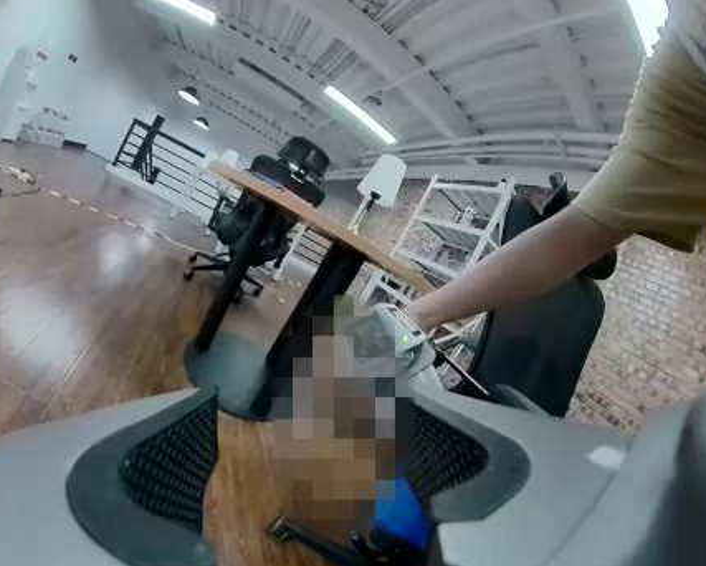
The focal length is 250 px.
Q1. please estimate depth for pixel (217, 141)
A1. 4.2 m

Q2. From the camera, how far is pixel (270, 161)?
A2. 1.3 m

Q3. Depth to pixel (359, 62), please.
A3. 2.6 m

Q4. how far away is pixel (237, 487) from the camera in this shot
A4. 0.5 m

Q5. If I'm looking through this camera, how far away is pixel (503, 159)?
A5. 2.8 m

